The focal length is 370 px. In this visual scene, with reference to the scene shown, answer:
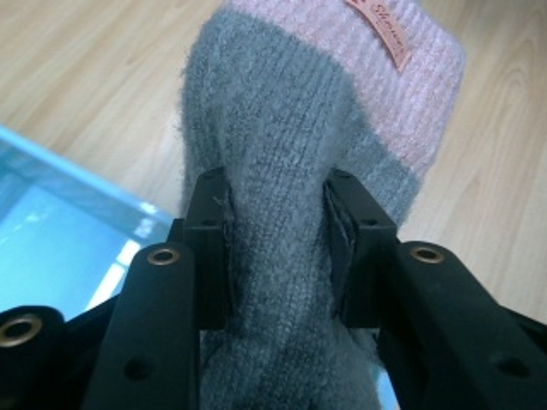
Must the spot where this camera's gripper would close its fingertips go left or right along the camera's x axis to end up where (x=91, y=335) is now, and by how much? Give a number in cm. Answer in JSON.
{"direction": "left", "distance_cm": 3.1}

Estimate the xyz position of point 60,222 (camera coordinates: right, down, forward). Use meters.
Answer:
(-0.154, 0.013, 0.258)

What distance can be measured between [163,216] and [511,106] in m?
0.30

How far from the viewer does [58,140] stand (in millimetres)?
283

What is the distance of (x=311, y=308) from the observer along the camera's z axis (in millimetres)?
90

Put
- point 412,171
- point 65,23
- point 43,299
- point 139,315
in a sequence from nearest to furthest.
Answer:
point 139,315 < point 412,171 < point 43,299 < point 65,23

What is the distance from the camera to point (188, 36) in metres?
0.33

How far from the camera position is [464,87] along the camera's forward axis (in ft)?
1.06

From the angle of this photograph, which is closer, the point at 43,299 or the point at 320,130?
the point at 320,130

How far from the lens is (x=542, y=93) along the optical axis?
326 mm

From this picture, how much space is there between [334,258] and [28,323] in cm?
6.5

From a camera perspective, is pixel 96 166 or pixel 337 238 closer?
pixel 337 238

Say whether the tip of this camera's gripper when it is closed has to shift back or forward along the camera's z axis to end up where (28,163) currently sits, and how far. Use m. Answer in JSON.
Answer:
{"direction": "forward", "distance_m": 0.101}

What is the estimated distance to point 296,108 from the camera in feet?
0.32

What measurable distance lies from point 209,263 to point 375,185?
0.228 feet

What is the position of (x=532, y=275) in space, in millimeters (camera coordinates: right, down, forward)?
(180, 49, 269)

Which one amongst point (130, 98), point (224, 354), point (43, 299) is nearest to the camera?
point (224, 354)

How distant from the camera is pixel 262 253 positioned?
92 millimetres

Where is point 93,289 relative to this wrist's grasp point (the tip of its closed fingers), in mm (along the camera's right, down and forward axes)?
(-121, 62, 137)

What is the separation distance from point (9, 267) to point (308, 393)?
247mm

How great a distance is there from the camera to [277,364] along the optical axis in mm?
88

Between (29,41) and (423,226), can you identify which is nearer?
(423,226)

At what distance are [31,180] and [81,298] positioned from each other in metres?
0.09

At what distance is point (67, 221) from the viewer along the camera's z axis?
258mm

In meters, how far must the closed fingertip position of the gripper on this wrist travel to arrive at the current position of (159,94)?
0.23

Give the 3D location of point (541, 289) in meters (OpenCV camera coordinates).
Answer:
(0.184, 0.058, 0.266)

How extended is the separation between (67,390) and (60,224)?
0.23m
